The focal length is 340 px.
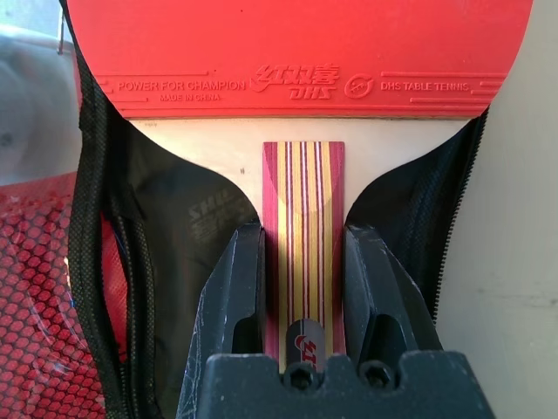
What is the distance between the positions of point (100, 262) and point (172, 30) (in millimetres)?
94

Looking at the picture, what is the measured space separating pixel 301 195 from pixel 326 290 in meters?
0.032

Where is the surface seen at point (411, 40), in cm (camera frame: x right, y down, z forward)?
(4.1, -5.1, 10.3)

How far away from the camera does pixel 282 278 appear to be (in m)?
0.110

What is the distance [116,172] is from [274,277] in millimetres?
86

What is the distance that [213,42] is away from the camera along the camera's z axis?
0.330 ft

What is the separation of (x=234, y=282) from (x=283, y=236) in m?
0.030

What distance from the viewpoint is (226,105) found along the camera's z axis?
0.353ft

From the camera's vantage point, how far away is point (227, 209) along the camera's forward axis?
14.4 centimetres

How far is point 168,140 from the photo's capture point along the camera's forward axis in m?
0.110

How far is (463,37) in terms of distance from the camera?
0.103m

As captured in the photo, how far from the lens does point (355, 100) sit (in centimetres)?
10.7

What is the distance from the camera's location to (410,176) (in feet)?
0.441

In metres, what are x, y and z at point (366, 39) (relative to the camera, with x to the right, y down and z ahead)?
(0.028, -0.051, 0.102)

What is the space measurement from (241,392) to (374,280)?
45 millimetres

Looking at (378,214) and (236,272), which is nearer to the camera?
(236,272)

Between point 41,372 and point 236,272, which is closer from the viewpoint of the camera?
point 236,272

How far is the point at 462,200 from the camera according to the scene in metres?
0.144

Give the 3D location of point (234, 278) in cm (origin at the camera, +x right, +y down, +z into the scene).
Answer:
(-1.0, 1.7, 8.6)

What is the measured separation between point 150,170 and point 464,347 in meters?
0.150
